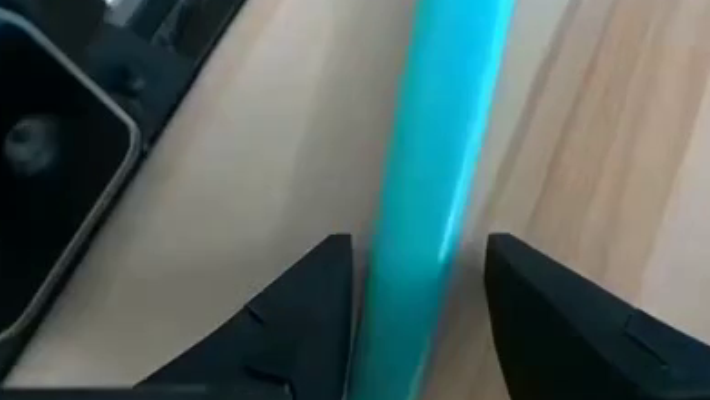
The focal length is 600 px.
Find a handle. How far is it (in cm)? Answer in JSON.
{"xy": [434, 151], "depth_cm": 10.4}
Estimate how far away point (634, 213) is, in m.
0.12
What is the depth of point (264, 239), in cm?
11.6
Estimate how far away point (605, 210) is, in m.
0.12
